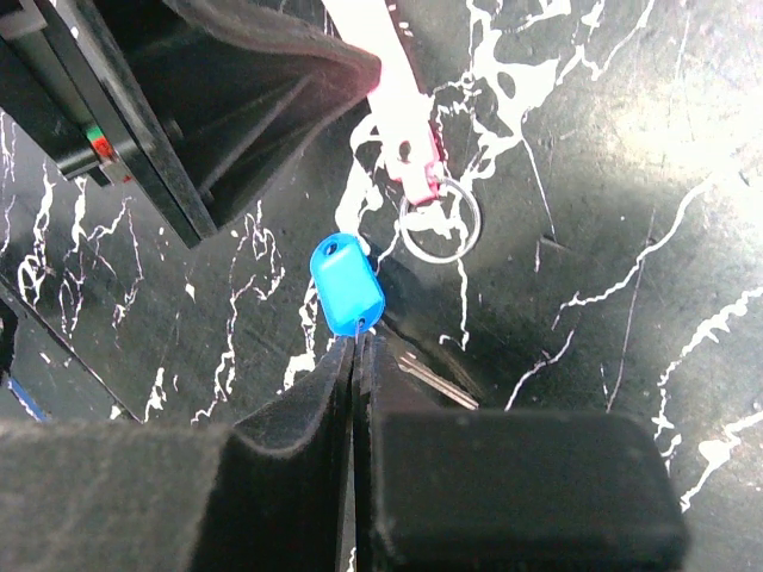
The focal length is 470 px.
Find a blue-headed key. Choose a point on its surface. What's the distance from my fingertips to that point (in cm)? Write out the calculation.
Where the fingertips would meet: pixel (356, 343), depth ≈ 14.9 cm
Blue-headed key: pixel (351, 294), depth ≈ 16.0 cm
Ahead = object depth − fingertip depth = 16.0 − 14.9 = 1.1 cm
Right of the fingertips ≈ -0.3 cm
Down from the fingertips ≈ -1.5 cm
Distance = √(ahead² + right² + down²) = √(1.1² + (-0.3)² + (-1.5)²) = 1.9 cm
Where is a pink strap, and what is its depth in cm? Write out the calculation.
Position in the image: (364, 24)
Edge pixels: (369, 103), (416, 85)
Size in pixels = √((416 − 369)² + (103 − 85)²) = 50 px
Real size ≈ 1.8 cm
Distance from the camera = focal length × real size / size in pixels = 470 × 1.8 / 50 = 16.9 cm
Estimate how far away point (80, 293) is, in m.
0.278
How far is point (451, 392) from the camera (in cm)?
17.1
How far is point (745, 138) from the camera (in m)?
0.121
